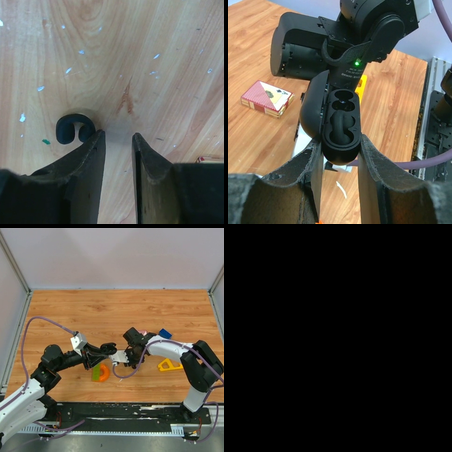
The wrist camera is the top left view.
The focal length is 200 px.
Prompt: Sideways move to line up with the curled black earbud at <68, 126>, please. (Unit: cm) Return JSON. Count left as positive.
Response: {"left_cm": 3.3}

